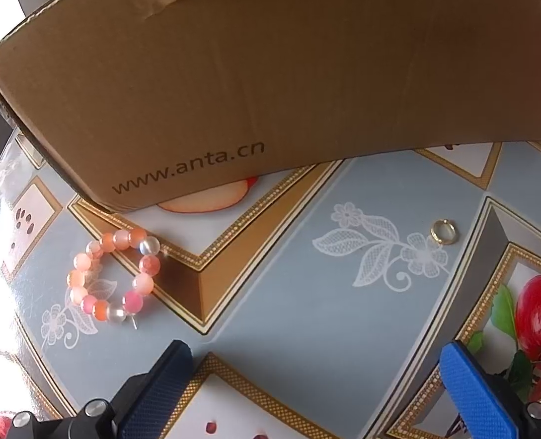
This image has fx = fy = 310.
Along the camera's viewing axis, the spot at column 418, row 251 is 12.1 centimetres out.
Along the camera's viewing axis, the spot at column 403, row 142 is 14.4 centimetres out.
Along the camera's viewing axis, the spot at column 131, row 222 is 15.0 centimetres out.
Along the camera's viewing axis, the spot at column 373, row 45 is 9.4 centimetres out.
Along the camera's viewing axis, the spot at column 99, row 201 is 13.9 centimetres out.
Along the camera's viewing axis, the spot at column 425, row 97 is 11.7 centimetres out.
